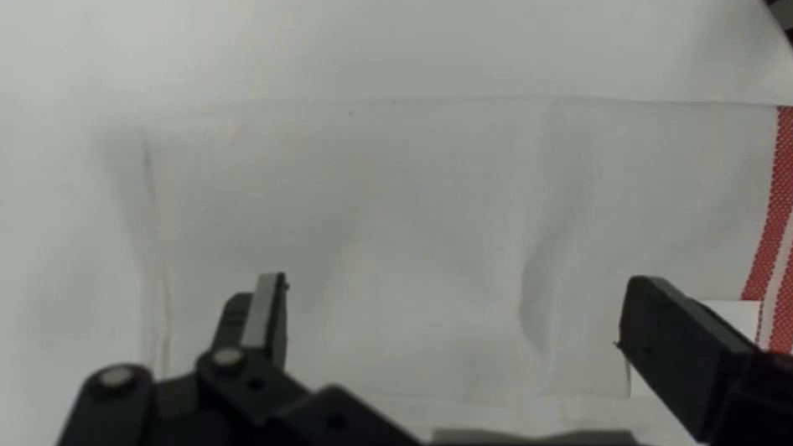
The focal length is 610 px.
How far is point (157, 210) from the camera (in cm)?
26.0
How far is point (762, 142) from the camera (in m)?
0.239
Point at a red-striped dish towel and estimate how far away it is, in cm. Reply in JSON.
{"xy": [459, 220], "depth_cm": 25.4}
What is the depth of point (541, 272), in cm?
25.3
